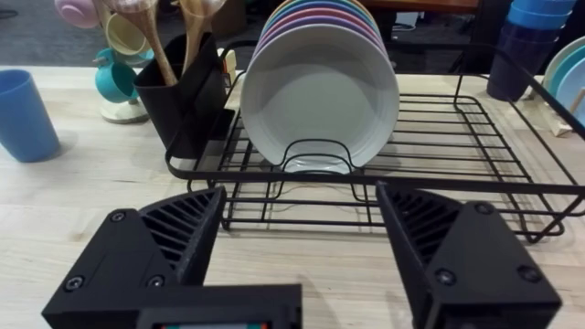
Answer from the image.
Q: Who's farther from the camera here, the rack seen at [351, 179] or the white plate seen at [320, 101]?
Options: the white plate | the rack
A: the white plate
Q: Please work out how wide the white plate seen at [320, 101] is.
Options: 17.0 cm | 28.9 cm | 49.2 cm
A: 17.0 cm
